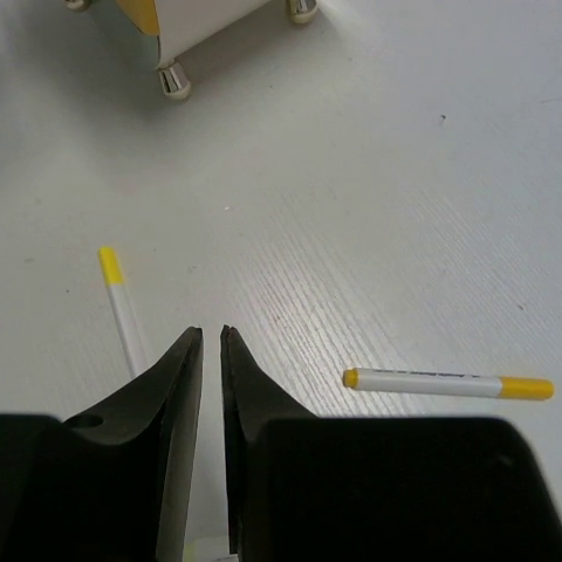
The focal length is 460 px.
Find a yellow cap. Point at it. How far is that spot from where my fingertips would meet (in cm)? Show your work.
Where the fingertips would meet: pixel (211, 339), depth ≈ 14.9 cm
Yellow cap: pixel (523, 389), depth ≈ 27.8 cm
Forward = object depth - fingertip depth = 27.8 - 14.9 = 12.9 cm
Right of the fingertips ≈ 18.6 cm
Down from the fingertips ≈ 4.6 cm
Distance = sqrt(forward^2 + right^2 + down^2) = sqrt(12.9^2 + 18.6^2 + 4.6^2) = 23.1 cm
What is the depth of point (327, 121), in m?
0.356
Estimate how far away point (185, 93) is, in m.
0.366
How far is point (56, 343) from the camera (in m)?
0.318
